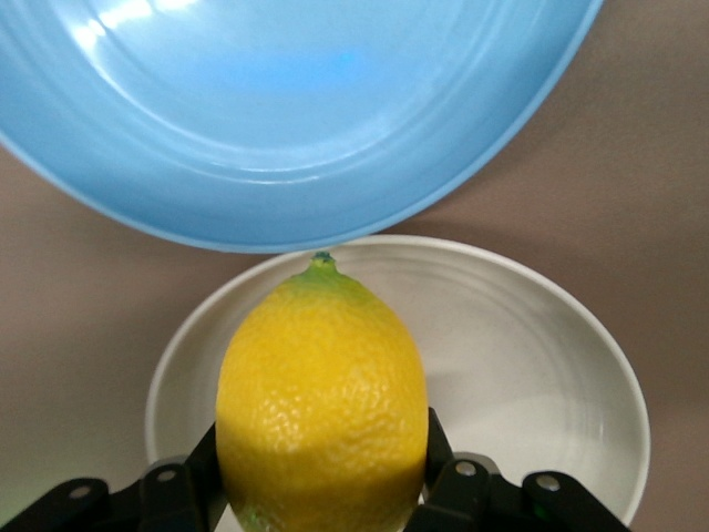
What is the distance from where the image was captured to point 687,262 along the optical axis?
148 mm

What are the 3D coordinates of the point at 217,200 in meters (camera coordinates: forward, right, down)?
(0.135, -0.044, -0.021)

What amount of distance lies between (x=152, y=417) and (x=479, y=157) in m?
0.156

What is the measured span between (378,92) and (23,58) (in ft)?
0.337

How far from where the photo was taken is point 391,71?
12.5cm

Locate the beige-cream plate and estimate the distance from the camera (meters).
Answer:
[532, 366], 0.159 meters

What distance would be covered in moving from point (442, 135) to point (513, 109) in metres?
0.020

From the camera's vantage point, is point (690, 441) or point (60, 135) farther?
point (690, 441)

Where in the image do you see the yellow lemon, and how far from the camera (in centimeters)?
(322, 399), 10.4 centimeters

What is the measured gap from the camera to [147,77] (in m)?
0.131

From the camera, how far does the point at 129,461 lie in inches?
8.23

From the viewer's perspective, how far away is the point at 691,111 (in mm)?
129

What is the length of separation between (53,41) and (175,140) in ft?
0.138

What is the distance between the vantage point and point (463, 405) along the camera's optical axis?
171 mm

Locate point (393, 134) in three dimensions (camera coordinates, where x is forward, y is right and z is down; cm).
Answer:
(13.0, 1.1, -4.0)

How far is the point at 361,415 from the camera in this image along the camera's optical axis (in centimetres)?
10.5

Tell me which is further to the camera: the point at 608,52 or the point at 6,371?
the point at 6,371

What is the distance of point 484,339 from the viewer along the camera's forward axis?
157mm
